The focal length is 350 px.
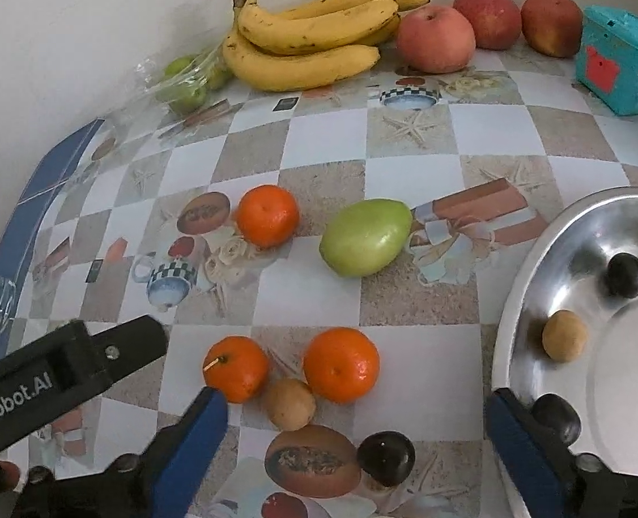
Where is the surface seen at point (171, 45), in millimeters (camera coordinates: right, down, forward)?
(-223, -320, 412)

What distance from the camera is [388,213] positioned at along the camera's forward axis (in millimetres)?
182

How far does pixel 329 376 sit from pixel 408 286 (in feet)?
0.24

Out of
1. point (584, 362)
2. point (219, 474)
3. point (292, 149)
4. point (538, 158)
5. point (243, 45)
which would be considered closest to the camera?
point (584, 362)

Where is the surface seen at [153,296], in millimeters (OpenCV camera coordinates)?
(-130, 26, 250)

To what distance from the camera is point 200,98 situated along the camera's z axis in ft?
1.17

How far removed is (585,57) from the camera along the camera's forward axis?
0.21 m

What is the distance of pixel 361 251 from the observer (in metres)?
0.18

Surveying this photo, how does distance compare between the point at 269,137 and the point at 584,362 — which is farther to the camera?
the point at 269,137

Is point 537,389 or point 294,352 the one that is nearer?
point 537,389

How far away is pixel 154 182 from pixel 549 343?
35.2 cm

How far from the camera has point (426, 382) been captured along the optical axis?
16.4 centimetres

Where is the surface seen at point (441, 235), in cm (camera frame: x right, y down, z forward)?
(7.3, -1.5, 20.1)

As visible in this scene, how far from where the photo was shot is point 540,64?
0.858 ft

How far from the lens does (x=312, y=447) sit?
0.16m

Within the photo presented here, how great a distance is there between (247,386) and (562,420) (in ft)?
0.51

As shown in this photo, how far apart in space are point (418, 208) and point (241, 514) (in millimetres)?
215

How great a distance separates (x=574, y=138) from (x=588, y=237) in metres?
0.11

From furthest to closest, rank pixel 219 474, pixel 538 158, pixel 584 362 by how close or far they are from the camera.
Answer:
pixel 538 158 → pixel 219 474 → pixel 584 362

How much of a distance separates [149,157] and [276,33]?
0.612 ft

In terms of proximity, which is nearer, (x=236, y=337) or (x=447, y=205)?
(x=236, y=337)

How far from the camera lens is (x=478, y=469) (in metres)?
0.13

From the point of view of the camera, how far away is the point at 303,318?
20.3 cm
